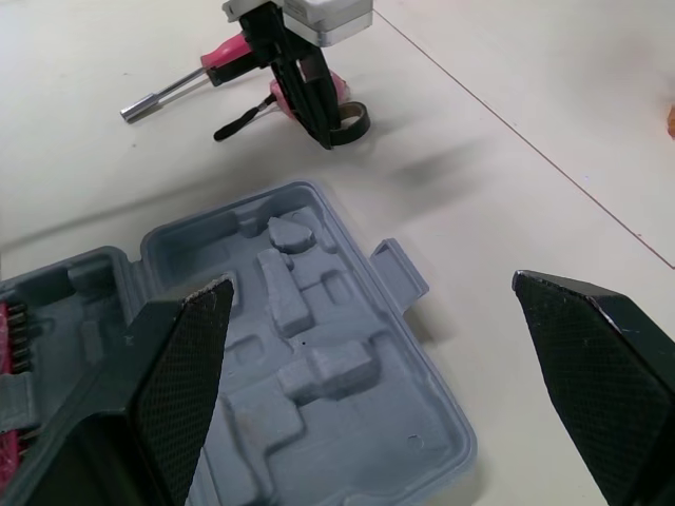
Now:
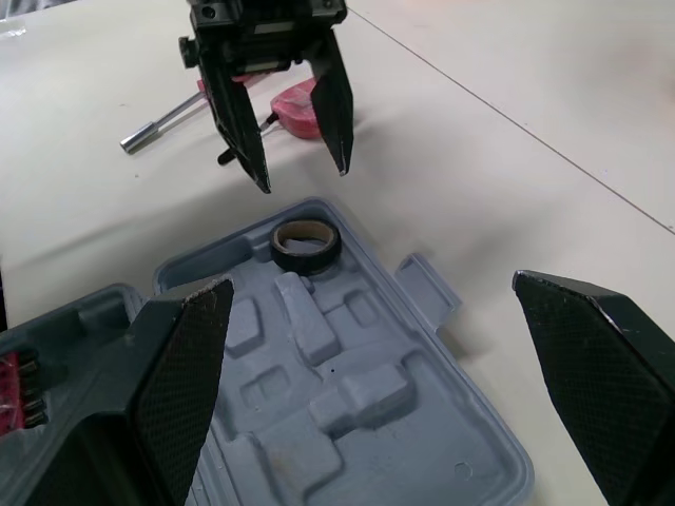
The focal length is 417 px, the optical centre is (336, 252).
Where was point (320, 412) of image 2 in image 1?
[287, 380]
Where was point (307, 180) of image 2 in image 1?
[298, 163]
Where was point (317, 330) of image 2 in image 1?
[293, 305]
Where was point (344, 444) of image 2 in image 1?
[307, 411]
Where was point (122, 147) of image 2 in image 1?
[122, 115]
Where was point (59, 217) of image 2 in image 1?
[55, 179]
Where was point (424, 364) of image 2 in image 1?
[390, 344]
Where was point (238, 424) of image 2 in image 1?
hidden
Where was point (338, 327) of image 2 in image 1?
[312, 303]
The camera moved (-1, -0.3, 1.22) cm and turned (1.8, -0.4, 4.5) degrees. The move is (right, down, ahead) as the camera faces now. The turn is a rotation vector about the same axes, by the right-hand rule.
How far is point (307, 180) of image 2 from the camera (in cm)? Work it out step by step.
In image 1: (298, 163)
Lens distortion: small
With the camera's turn undone = (298, 163) rotated by (-1.8, 0.4, -4.5) degrees = (295, 180)
Shift in x = 295 - 307 = -12 px
Pixels from centre = 295 - 336 = -41 px
Depth = (focal length · move right - pixels from centre · move ahead) / shift = (417 · (-1) - (-41) · 1.22) / (-12) = (-417 - (-50.02)) / (-12) = -366.98 / (-12) = 30.6 cm
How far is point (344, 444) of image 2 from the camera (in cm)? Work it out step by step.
In image 1: (307, 411)
Lens distortion: small
With the camera's turn undone = (307, 411) rotated by (-1.8, 0.4, -4.5) degrees = (323, 428)
Shift in x = 323 - 344 = -21 px
Pixels from centre = 323 - 336 = -13 px
Depth = (focal length · move right - pixels from centre · move ahead) / shift = (417 · (-1) - (-13) · 1.22) / (-21) = (-417 - (-15.86)) / (-21) = -401.14 / (-21) = 19.1 cm
